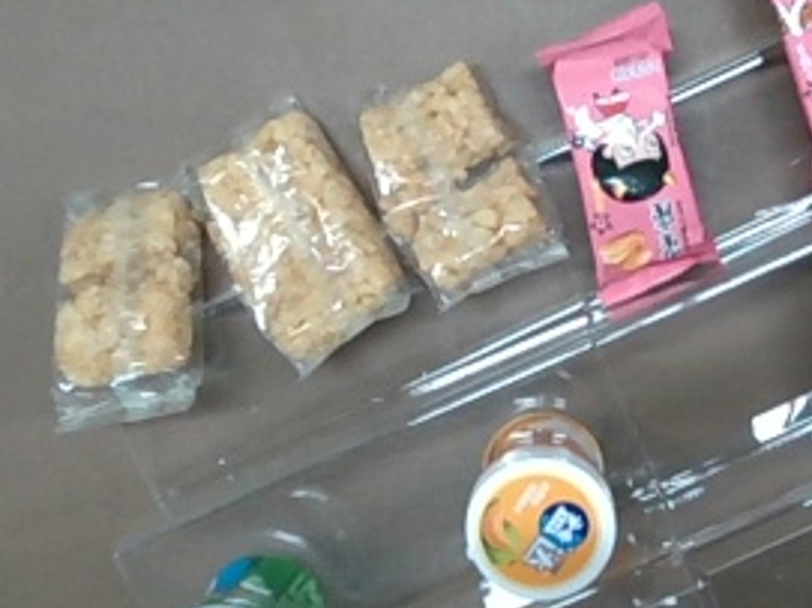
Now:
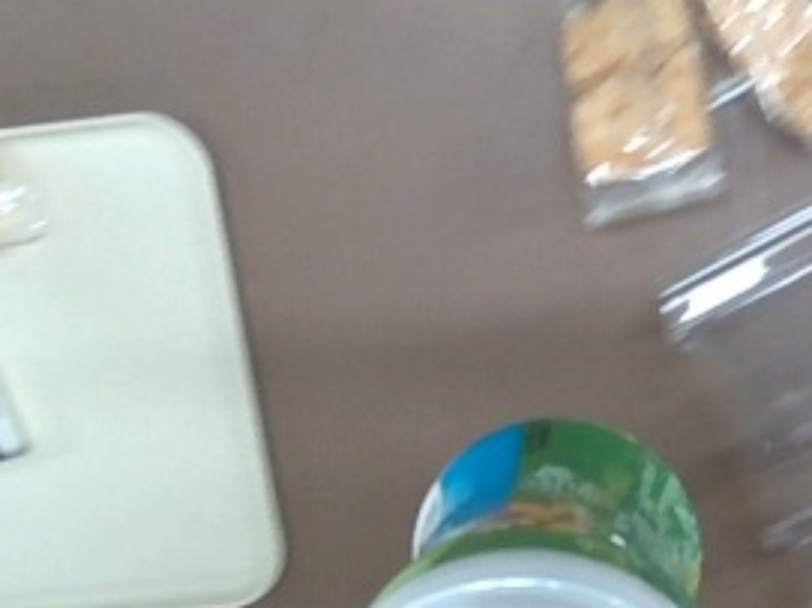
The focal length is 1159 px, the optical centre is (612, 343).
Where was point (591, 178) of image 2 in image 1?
[63, 383]
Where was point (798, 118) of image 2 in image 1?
[279, 336]
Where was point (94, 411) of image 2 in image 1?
out of view
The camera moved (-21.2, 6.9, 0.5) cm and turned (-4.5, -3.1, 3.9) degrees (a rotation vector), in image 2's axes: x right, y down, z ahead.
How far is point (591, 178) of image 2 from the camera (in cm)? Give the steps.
Match in image 1: (63, 383)
Lens distortion: small
Without the rotation = (63, 383) rotated by (4.5, 3.1, -3.9) degrees = (139, 326)
Disparity in x = 139 - 591 = -452 px
Pixels from centre = 139 - 612 = -473 px
Depth = (focal length * move right - pixels from centre * move ahead) / disparity = (1159 * (-21.2) - (-473) * 0.5) / (-452) = (-24570.8 - (-236.5)) / (-452) = -24334.3 / (-452) = 53.8 cm
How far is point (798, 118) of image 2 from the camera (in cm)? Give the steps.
Match in image 1: (279, 336)
Lens distortion: small
Without the rotation = (279, 336) rotated by (4.5, 3.1, -3.9) degrees = (342, 266)
Disparity in x = 342 - 798 = -456 px
Pixels from centre = 342 - 612 = -270 px
Depth = (focal length * move right - pixels from centre * move ahead) / disparity = (1159 * (-21.2) - (-270) * 0.5) / (-456) = (-24570.8 - (-135)) / (-456) = -24435.8 / (-456) = 53.6 cm
